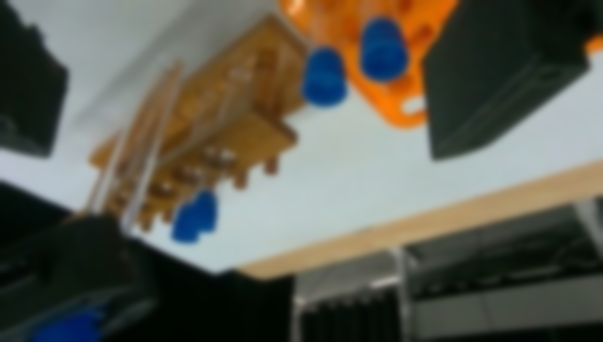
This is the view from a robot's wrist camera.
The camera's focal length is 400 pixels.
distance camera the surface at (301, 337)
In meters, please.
2.55 m
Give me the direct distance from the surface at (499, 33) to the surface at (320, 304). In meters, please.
2.68 m
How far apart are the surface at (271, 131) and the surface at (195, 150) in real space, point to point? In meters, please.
0.05 m
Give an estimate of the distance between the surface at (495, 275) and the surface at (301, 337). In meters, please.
1.21 m
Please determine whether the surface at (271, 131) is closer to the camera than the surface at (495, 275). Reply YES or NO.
YES
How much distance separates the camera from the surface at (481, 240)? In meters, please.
1.78 m
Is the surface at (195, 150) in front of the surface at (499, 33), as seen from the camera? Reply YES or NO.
NO
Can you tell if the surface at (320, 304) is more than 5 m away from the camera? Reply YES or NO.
NO
